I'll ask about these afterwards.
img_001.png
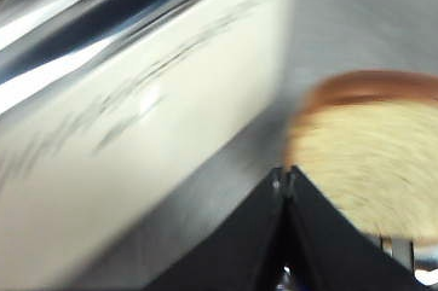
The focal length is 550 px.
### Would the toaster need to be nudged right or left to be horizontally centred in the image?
right

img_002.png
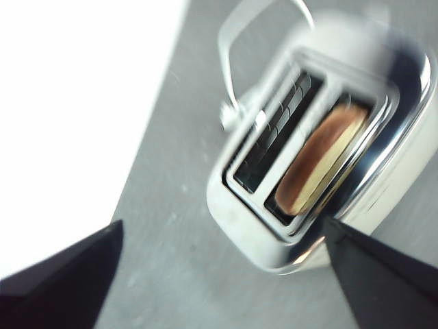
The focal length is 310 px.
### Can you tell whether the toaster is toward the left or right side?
right

